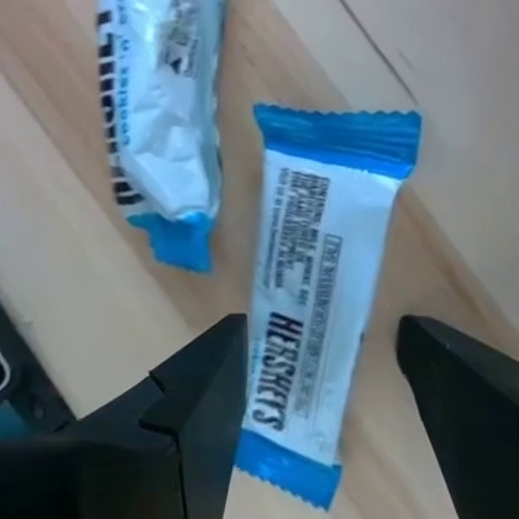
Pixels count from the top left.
My fingers reach the blue-and-white candy bar at pixel (316, 298) once I move 0.6 cm to the left, 1.2 cm up and 0.3 cm back.
